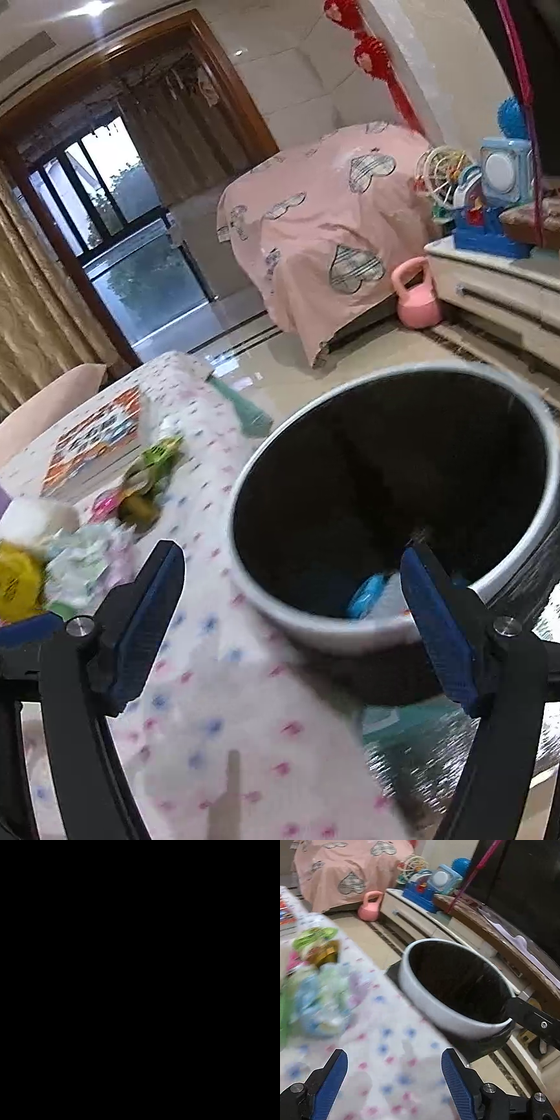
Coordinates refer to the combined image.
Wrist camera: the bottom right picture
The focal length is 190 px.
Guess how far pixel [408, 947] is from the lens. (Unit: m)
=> The depth is 0.290 m.
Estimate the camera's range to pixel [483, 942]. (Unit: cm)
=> Close to 92.4 cm.
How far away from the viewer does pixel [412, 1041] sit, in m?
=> Estimated at 0.198 m.
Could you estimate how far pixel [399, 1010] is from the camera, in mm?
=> Its depth is about 220 mm.
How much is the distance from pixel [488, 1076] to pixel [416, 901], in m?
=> Roughly 1.100 m in a straight line.
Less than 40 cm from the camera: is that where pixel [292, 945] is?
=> Yes
